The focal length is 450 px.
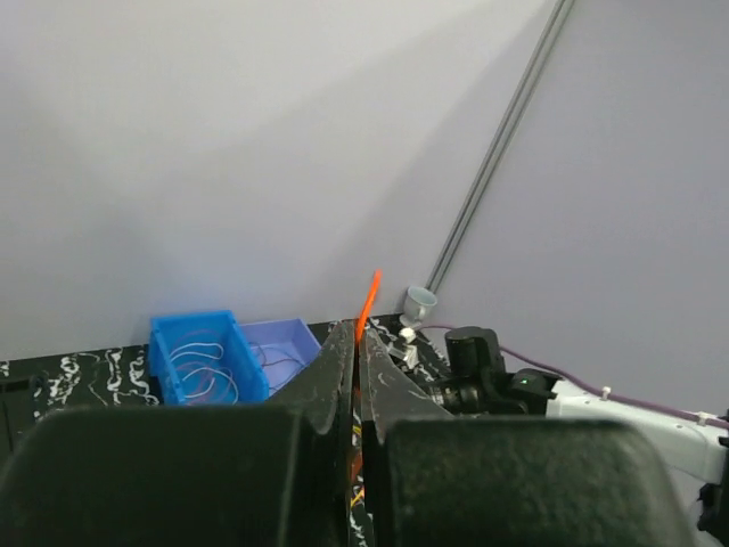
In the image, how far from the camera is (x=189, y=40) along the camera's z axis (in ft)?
2.041

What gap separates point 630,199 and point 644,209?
3.2cm

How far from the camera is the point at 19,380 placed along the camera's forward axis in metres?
0.721

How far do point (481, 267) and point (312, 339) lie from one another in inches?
18.62

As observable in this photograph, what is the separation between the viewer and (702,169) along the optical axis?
0.751m

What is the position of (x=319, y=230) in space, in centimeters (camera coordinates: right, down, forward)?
(-10.0, -10.1, 95.6)

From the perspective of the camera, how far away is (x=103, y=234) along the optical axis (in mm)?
719

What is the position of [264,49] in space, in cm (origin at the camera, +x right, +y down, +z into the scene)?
(-15.7, -35.2, 68.1)

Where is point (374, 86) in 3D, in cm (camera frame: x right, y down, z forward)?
(1.5, -35.4, 81.7)

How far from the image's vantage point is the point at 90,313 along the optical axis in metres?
0.793

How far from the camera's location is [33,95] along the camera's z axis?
1.862ft

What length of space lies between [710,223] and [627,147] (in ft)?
0.678

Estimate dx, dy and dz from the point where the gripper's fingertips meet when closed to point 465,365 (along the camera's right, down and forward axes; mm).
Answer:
(136, 99, 449)

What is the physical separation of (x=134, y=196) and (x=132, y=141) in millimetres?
91

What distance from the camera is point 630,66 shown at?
0.839 metres

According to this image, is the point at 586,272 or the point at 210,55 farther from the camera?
the point at 586,272

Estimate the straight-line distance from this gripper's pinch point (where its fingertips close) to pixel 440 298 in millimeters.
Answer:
1131

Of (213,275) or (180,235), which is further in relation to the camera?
(213,275)

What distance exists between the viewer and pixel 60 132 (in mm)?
607

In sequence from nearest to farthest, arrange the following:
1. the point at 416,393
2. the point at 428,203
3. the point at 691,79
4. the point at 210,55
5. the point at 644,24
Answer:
the point at 416,393, the point at 210,55, the point at 691,79, the point at 644,24, the point at 428,203

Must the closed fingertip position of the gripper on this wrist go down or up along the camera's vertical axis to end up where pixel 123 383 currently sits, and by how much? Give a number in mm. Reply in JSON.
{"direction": "down", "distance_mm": 173}

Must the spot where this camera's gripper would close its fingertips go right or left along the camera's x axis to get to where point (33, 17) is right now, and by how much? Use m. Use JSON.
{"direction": "left", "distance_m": 0.395}

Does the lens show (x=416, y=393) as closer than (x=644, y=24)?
Yes

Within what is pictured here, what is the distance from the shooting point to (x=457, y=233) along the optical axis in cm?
118.3

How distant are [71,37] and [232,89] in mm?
214

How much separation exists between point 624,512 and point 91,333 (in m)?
0.953

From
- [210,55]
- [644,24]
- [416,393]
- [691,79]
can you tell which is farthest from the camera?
[644,24]
